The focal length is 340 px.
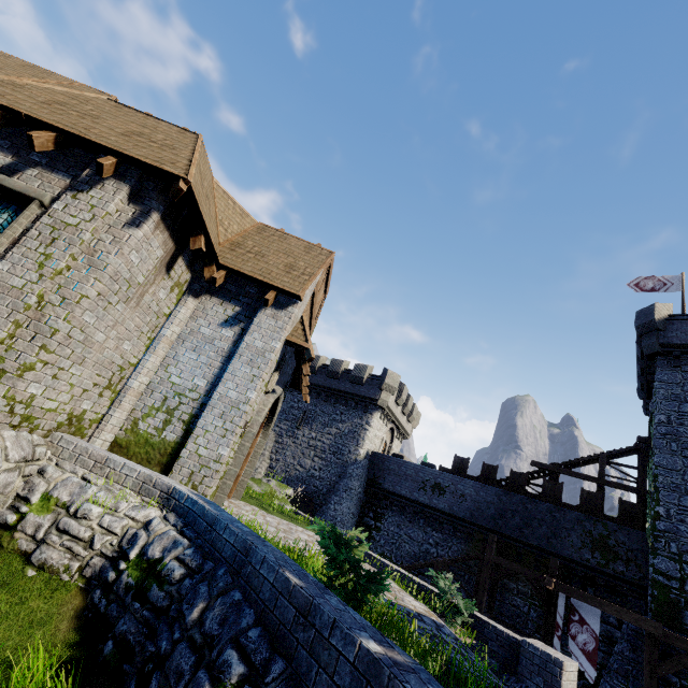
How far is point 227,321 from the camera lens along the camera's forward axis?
9656mm

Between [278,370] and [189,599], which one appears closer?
[189,599]

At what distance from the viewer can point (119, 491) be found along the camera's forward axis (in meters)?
6.01

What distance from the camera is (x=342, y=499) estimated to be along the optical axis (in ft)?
86.1

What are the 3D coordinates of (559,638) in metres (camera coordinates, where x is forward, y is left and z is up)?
(15.01, -9.40, -12.83)

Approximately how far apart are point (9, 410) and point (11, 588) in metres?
2.66

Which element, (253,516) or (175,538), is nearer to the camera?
(175,538)

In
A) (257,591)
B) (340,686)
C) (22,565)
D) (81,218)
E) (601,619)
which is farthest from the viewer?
(601,619)

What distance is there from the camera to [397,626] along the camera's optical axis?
15.7ft

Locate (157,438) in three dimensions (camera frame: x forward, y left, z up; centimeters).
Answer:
(840, 455, -230)

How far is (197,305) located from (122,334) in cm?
235

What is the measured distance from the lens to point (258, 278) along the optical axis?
9594 millimetres

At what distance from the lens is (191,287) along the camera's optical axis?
9570 mm

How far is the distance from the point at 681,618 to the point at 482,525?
9.38 m

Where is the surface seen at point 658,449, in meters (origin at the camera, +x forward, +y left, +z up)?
(18.53, -16.94, -5.70)

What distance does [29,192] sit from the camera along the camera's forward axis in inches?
266

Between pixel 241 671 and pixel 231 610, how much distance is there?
0.77 meters

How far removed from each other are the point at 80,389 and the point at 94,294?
2118mm

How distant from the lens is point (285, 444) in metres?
30.8

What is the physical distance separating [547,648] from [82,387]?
42.2 ft

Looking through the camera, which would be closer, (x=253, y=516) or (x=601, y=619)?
(x=253, y=516)

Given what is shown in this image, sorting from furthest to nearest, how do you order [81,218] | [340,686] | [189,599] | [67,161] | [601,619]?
1. [601,619]
2. [67,161]
3. [81,218]
4. [189,599]
5. [340,686]

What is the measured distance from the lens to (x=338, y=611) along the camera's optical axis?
132 inches
